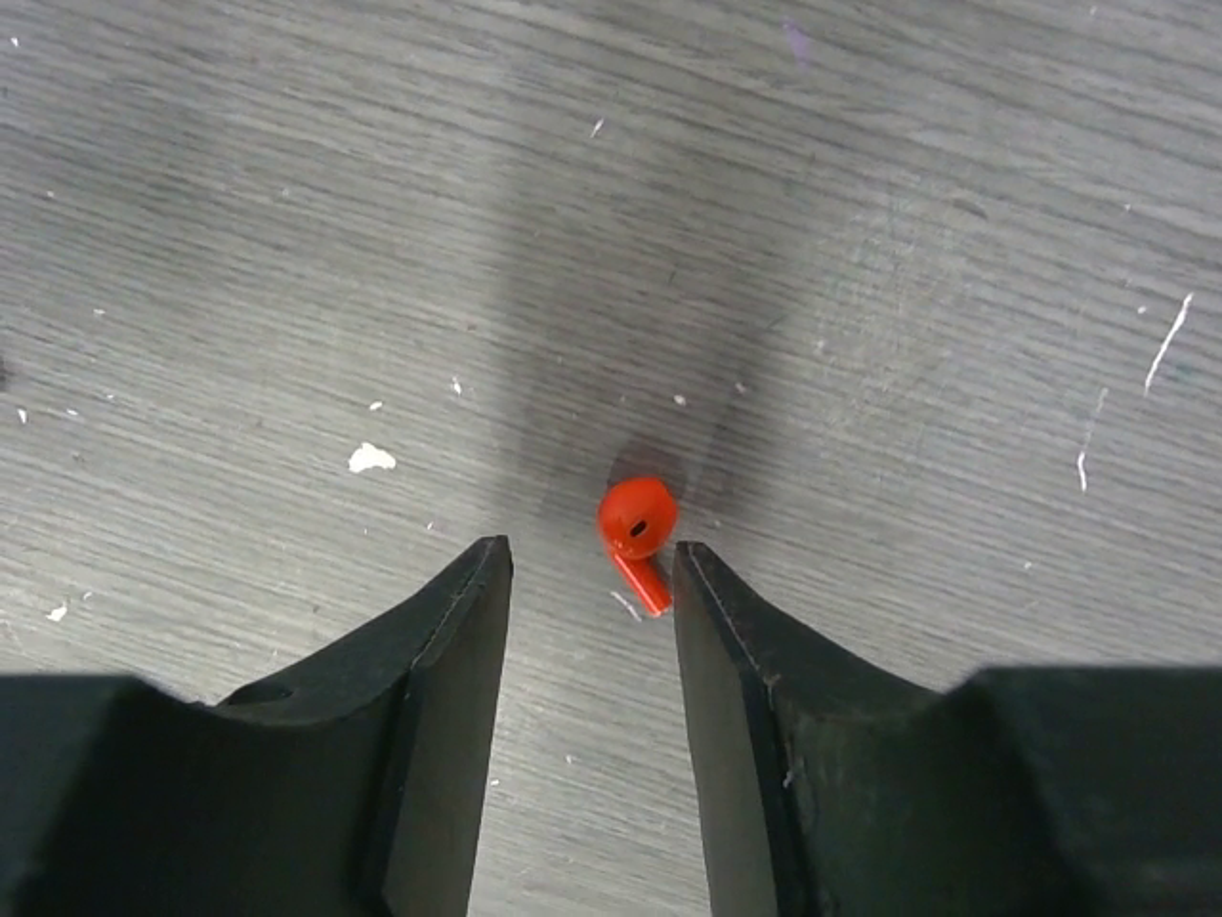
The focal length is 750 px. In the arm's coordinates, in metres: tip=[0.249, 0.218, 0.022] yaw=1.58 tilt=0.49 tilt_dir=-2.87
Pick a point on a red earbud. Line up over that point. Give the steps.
Red earbud: at (638, 511)
Where the gripper would land: (599, 527)
Gap right in the image: about 0.009 m
Gap up in the image: about 0.010 m
Image right, in the arm's axes = (cos(yaw), sin(yaw)) = (cos(1.58), sin(1.58)) = (-0.009, 1.000)
Image up, in the arm's axes = (-sin(yaw), cos(yaw)) = (-1.000, -0.009)
Move = gap right * image right + gap up * image up = 0.009 * (-0.009, 1.000) + 0.010 * (-1.000, -0.009) = (-0.010, 0.009) m
Target = tip + move = (0.249, 0.218) + (-0.010, 0.009) = (0.239, 0.227) m
Length of the move = sqrt((-0.010)^2 + 0.009^2) = 0.013 m
Already lined up (within 0.02 m)? 0.013 < 0.02, so yes
